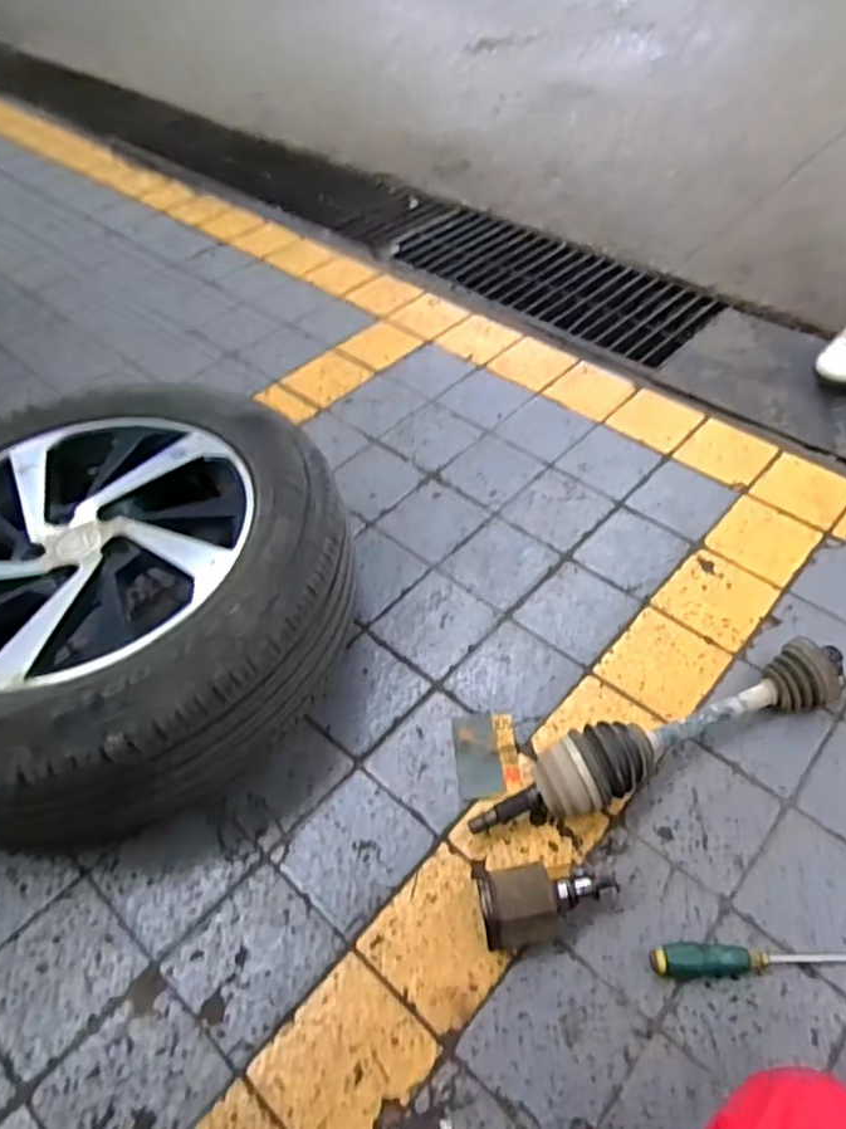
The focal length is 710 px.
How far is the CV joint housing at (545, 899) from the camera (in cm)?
79.9
